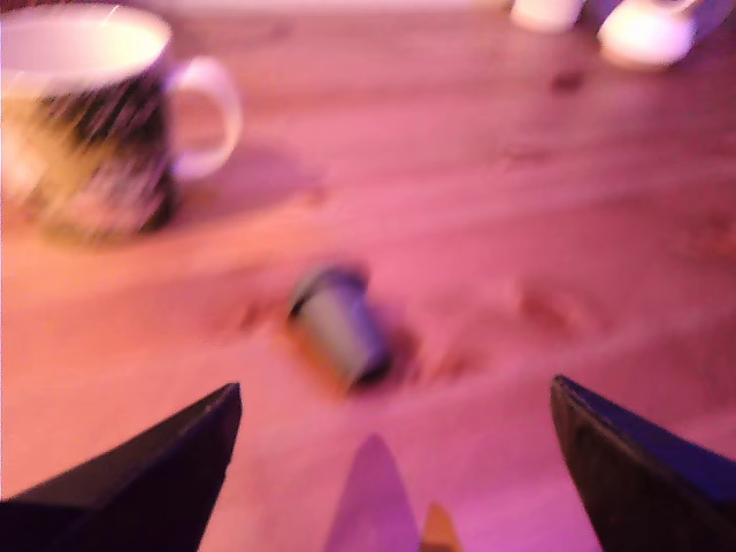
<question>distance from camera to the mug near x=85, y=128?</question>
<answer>7.9 inches.</answer>
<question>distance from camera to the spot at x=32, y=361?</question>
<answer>7.6 inches.</answer>
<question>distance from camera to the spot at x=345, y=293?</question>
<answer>7.5 inches.</answer>
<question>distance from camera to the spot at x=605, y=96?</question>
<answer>16.8 inches.</answer>
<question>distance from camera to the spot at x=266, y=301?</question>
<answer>8.9 inches.</answer>
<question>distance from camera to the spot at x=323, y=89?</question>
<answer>15.4 inches.</answer>
